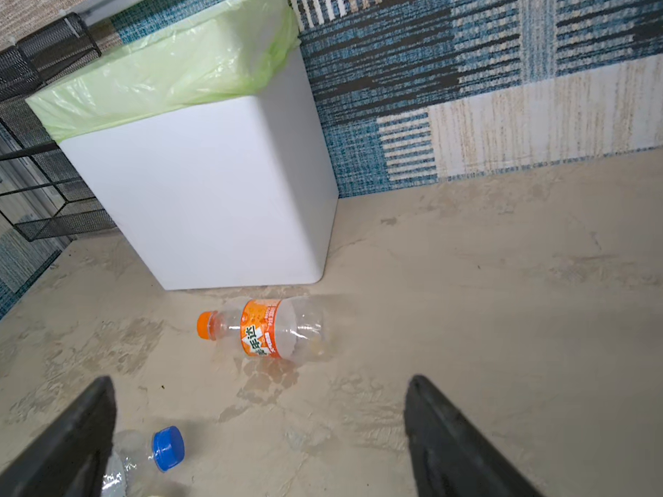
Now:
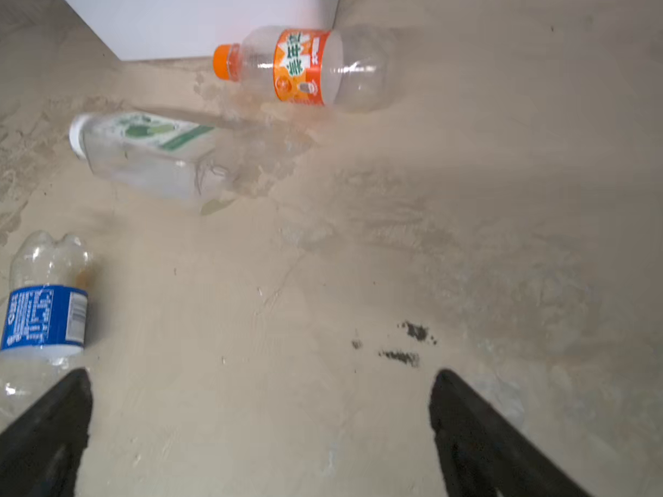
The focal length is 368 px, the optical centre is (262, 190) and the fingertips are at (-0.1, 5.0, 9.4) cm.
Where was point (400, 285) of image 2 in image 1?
[389, 486]
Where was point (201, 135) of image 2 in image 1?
[223, 348]
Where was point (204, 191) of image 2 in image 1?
[223, 399]
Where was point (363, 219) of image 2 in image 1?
[355, 422]
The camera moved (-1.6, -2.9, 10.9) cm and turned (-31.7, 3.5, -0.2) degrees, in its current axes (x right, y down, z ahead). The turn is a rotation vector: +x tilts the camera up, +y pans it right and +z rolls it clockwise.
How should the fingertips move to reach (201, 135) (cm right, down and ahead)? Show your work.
Same point in image 1: (223, 348)
Lens distortion: small
Without the rotation = (223, 348) rotated by (31.7, -3.5, 0.2) degrees = (203, 135)
Parallax in x = 203 − 201 = 2 px, too small to triangulate
Depth by eye ≈ 31.5 cm
Right of the camera ≈ -5.2 cm
Down from the camera ≈ -4.4 cm
From the fingertips = (right, down, depth) − fingertips = (-5.2, -4.4, 31.5) − (-0.1, 5.0, 9.4) = (-5.1, -9.4, 22.1) cm
Between the fingers? no
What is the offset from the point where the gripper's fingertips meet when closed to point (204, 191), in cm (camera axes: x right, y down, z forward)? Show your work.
Same point in image 1: (223, 399)
Lens distortion: small, but non-square pixels can throw off triangulation
Depth by eye ≈ 32.6 cm
Right of the camera = (x − centre x) × depth ÷ focal length = (204 − 262) × 32.6 ÷ 368 = -5.1 cm
Down from the camera = (y − centre y) × depth ÷ focal length = (191 − 190) × 32.6 ÷ 368 = 0.1 cm
From the fingertips = (right, down, depth) − fingertips = (-5.1, 0.1, 32.6) − (-0.1, 5.0, 9.4) = (-5.0, -4.9, 23.2) cm
Between the fingers? no
